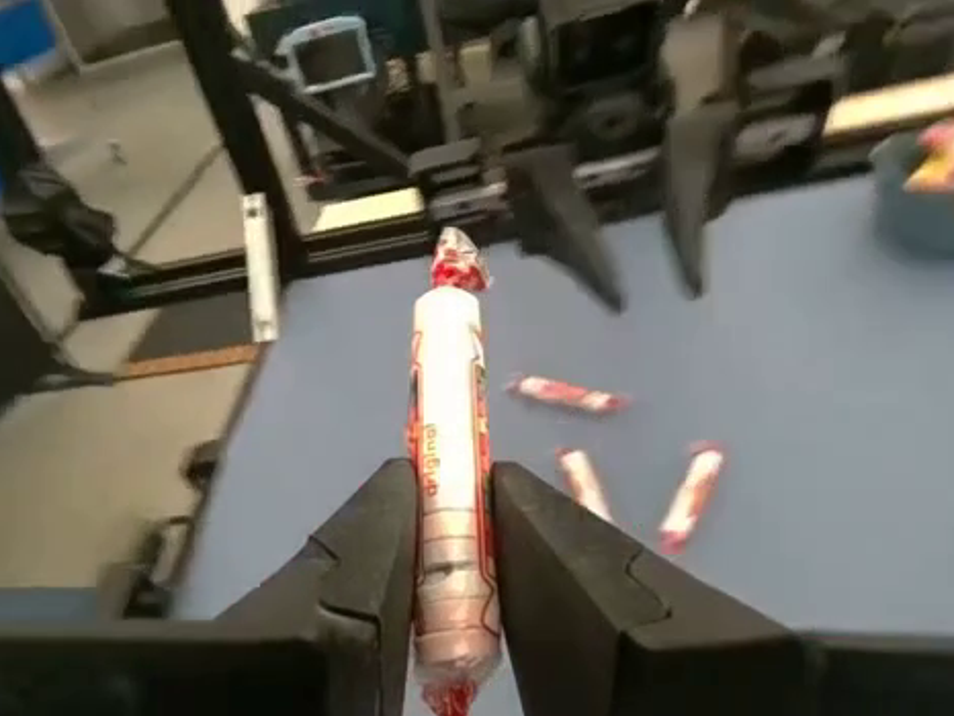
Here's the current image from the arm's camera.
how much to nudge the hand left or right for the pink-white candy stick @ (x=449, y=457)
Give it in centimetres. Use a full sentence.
The lateral offset of the pink-white candy stick @ (x=449, y=457) from the gripper fingertips is 0.2 cm left.
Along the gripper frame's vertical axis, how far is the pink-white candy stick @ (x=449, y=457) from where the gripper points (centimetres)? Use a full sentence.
In end-effector coordinates, the vertical delta from the gripper's pointing axis to the pink-white candy stick @ (x=449, y=457) is 0.6 cm up.
